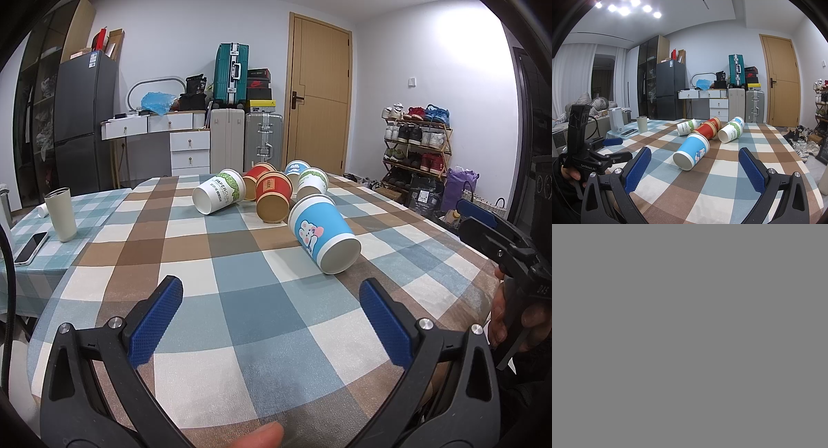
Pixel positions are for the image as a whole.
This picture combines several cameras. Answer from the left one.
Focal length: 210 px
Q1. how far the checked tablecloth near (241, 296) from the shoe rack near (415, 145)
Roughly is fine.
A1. 1.96 meters

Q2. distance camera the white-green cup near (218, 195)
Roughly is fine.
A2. 0.36 meters

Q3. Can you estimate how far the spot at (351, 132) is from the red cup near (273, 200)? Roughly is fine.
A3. 2.80 meters

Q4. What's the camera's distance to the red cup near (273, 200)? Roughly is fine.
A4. 0.33 meters

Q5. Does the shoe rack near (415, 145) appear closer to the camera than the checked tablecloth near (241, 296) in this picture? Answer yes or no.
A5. no

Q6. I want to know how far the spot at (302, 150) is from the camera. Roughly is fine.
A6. 2.53 meters

